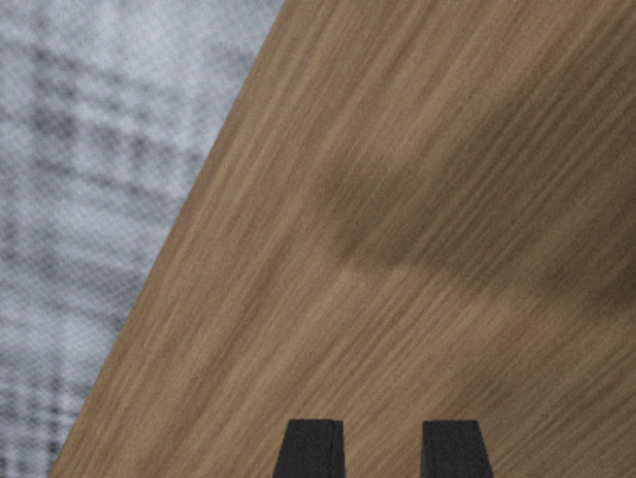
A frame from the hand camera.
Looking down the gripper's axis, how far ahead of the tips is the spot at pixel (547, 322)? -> roughly 2.3 inches
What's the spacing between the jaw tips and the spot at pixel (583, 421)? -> roughly 3.9 inches
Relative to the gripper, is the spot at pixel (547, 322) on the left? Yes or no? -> no
